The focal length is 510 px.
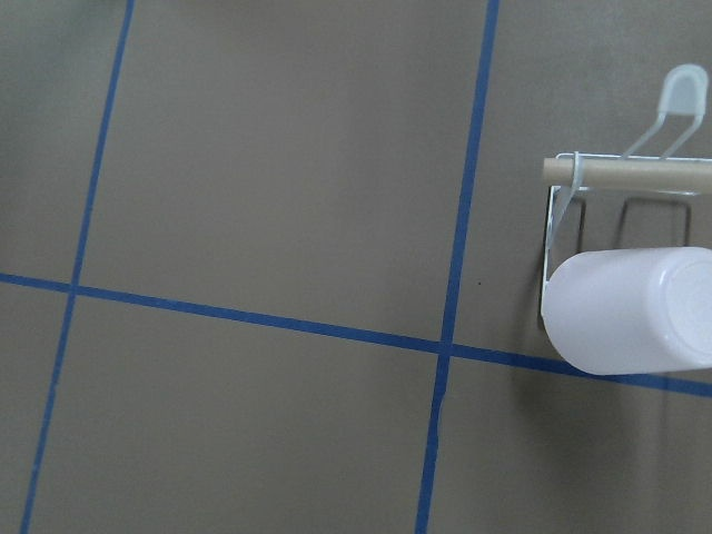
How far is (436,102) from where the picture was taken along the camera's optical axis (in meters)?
0.45

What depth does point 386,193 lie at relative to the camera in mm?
455

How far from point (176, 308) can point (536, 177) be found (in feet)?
1.16

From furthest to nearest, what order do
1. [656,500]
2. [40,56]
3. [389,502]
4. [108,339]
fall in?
1. [40,56]
2. [108,339]
3. [389,502]
4. [656,500]

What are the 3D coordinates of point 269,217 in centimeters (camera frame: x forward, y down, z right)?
(48.6, -4.5, -8.3)

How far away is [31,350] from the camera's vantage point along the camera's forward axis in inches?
21.48

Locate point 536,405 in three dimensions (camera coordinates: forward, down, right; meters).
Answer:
(0.395, 0.108, 0.138)

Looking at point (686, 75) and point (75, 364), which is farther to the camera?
point (75, 364)

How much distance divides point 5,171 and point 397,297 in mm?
490

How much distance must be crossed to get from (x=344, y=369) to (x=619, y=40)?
1.160 feet

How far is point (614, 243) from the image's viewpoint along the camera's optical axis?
396 mm

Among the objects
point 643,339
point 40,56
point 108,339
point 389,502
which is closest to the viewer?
point 643,339

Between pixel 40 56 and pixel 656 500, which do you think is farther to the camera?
pixel 40 56

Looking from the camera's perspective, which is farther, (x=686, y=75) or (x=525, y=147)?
(x=525, y=147)

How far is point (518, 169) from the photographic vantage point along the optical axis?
1.392 feet

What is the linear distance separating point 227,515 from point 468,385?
0.24 m

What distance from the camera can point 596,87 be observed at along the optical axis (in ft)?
1.36

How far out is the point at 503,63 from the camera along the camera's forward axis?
0.44 m

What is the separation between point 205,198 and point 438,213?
232 mm

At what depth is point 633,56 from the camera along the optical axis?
41.1cm

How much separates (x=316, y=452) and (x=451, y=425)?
0.12 metres

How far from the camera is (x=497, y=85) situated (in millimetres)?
440

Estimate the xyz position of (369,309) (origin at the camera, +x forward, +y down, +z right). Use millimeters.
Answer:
(444, 38, 11)
